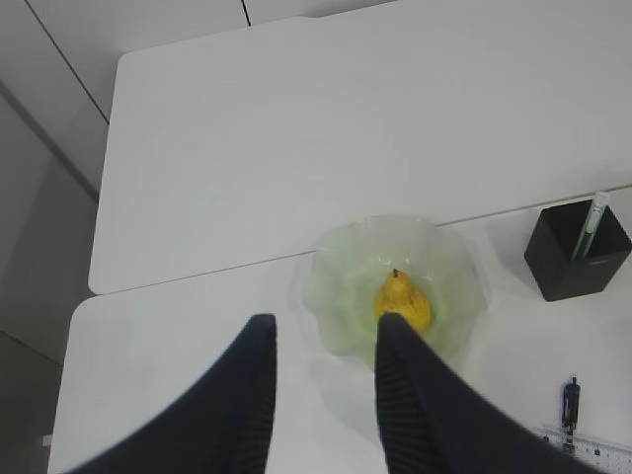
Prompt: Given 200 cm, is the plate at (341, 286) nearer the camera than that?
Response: yes

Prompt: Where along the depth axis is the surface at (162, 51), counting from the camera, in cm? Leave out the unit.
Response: 106.4

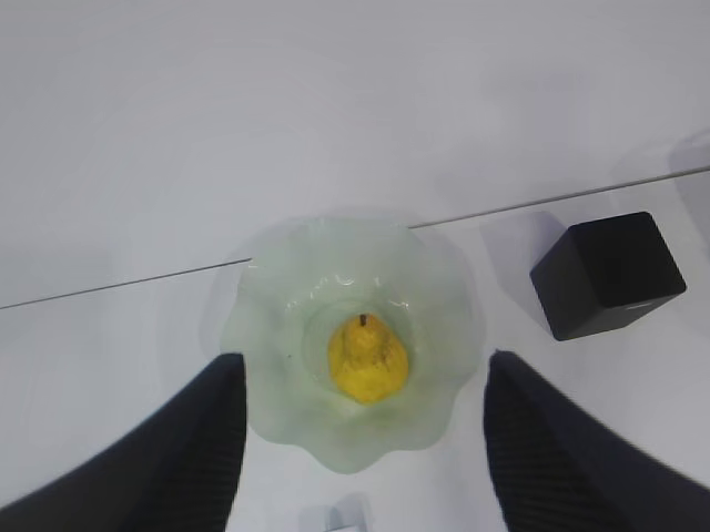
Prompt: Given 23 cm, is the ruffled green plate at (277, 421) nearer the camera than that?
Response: no

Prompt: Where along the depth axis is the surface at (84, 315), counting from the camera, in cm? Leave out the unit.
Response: 52.2

